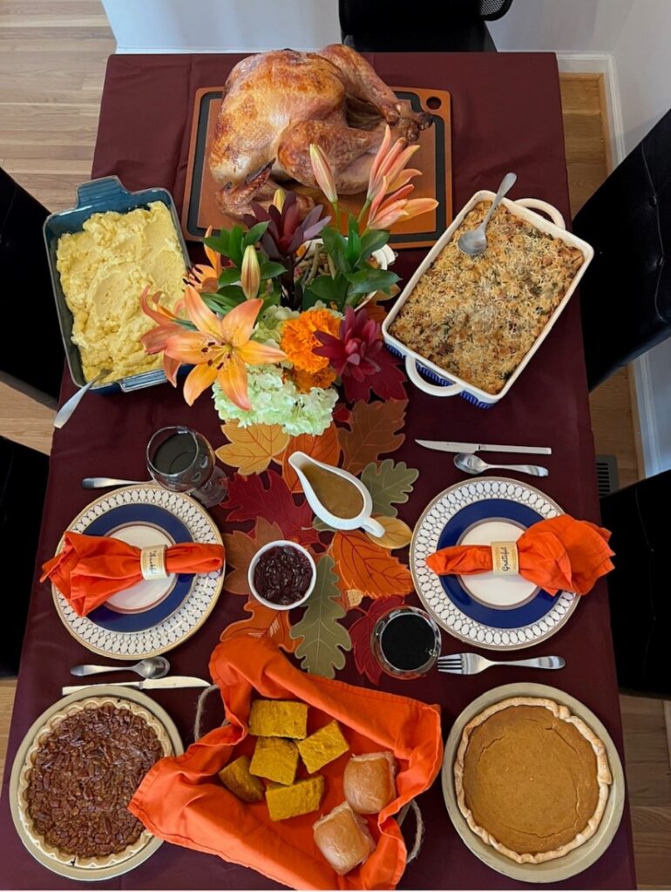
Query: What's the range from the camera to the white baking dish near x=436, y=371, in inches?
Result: 65.3in
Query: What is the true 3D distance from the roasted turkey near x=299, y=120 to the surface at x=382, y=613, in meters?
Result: 0.843m
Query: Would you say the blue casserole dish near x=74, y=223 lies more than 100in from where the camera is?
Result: No
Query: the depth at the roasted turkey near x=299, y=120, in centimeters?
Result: 174.1cm
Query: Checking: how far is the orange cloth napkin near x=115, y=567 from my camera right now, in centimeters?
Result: 163.0cm
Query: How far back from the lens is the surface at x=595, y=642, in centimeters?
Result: 163.7cm
